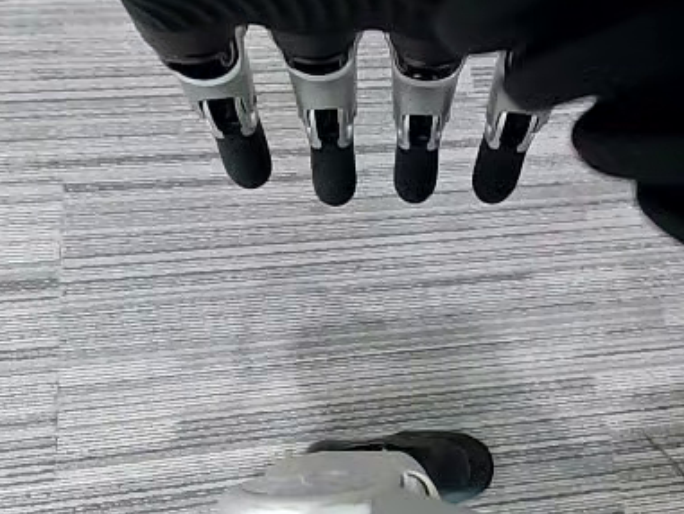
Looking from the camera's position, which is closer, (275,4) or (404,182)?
(275,4)

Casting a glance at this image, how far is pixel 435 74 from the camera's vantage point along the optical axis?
14.8 cm

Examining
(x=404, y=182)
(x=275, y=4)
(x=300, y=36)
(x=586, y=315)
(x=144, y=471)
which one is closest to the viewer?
(x=275, y=4)

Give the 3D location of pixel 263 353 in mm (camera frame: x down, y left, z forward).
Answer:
(93, 76, 538)

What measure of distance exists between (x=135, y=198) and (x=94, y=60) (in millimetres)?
169

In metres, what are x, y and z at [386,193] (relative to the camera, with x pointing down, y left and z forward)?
(-0.067, -0.048, 0.599)

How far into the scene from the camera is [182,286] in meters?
0.554

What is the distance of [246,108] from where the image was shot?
155 mm

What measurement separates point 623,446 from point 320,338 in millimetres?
314

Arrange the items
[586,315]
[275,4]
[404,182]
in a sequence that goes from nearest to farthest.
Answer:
[275,4] < [404,182] < [586,315]

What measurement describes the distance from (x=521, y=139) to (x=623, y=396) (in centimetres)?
46.9

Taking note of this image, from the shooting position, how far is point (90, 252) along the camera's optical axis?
1.840 ft

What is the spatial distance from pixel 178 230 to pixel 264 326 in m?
0.131

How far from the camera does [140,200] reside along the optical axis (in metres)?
0.582

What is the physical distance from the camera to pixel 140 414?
51.5 cm

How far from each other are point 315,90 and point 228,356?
419 mm

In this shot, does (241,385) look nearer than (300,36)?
No

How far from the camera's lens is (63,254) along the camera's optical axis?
0.559 meters

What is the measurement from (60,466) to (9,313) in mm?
151

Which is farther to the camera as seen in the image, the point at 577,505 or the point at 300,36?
the point at 577,505

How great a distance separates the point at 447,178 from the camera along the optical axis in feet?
1.987

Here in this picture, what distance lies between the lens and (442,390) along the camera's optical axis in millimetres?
535

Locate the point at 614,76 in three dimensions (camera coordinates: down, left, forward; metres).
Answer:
(-0.021, -0.031, 0.065)
